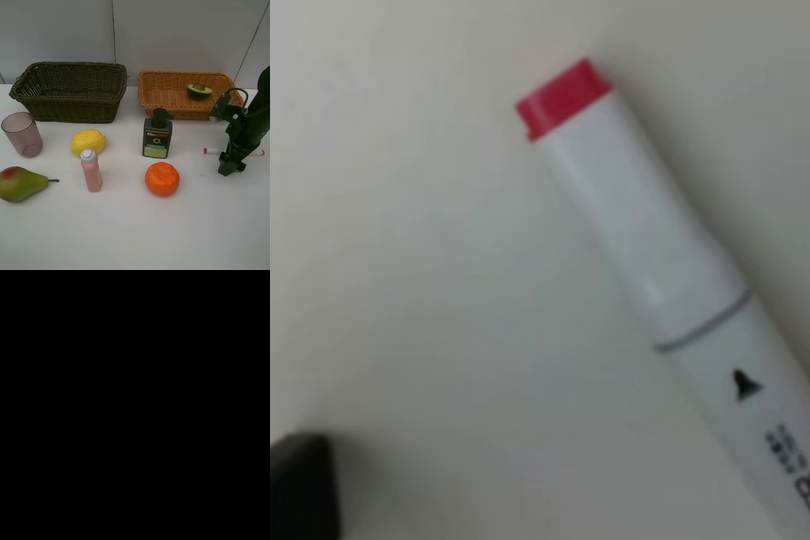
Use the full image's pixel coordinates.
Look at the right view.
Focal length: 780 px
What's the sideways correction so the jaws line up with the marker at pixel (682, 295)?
Relative to the jaws, the side-to-side position of the marker at pixel (682, 295) is 0.4 cm to the right.
